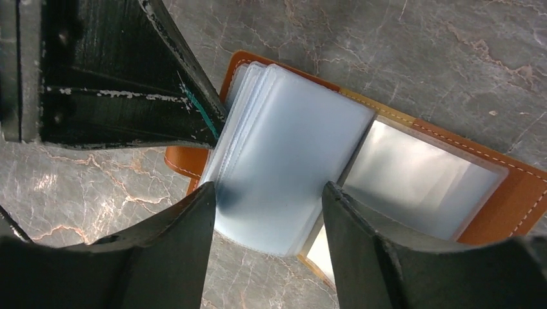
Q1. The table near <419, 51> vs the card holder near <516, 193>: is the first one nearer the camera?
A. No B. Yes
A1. A.

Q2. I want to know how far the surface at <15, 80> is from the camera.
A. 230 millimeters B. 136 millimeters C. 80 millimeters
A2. C.

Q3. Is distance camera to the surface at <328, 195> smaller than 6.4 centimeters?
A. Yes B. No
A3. B.

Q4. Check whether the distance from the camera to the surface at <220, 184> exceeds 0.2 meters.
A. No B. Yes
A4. A.

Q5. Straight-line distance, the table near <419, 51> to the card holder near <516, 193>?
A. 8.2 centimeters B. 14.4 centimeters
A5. A.

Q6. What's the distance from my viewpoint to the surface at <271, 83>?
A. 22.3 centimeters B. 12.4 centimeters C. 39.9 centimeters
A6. B.

